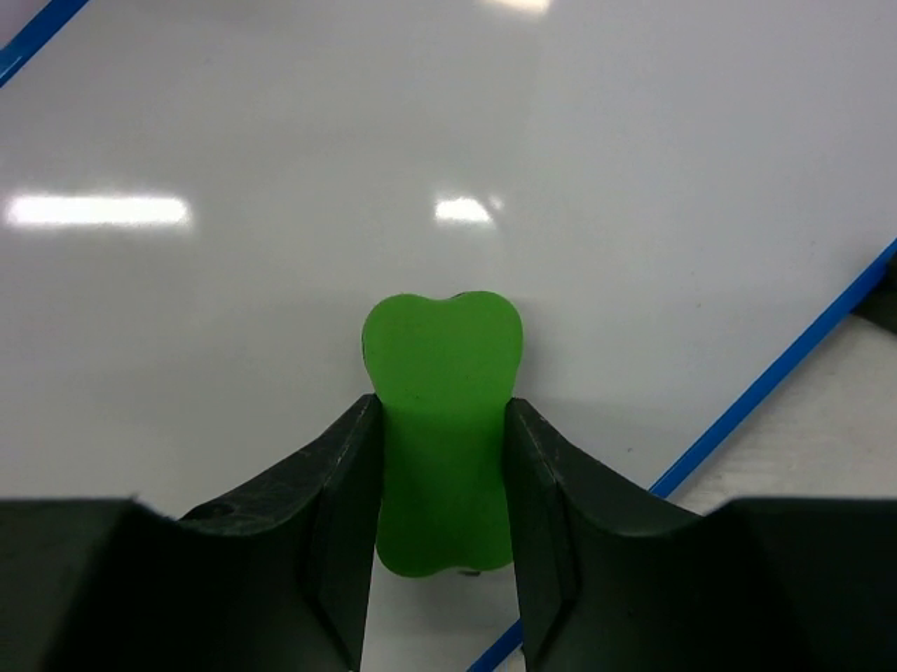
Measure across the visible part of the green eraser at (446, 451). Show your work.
Actual size: about 6.7 cm
Opposite edges: (441, 300), (451, 565)
Size in the image = sqrt((451 - 441)^2 + (565 - 300)^2) = 265 px
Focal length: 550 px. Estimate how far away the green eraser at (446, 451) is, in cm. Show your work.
Distance = focal length * actual size / size in the image = 550 * 6.7 / 265 = 13.9 cm
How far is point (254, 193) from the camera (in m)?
0.157
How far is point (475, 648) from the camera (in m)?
0.166
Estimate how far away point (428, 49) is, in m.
0.151
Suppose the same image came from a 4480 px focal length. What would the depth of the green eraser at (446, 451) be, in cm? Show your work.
Distance = focal length * actual size / size in the image = 4480 * 6.7 / 265 = 113.3 cm
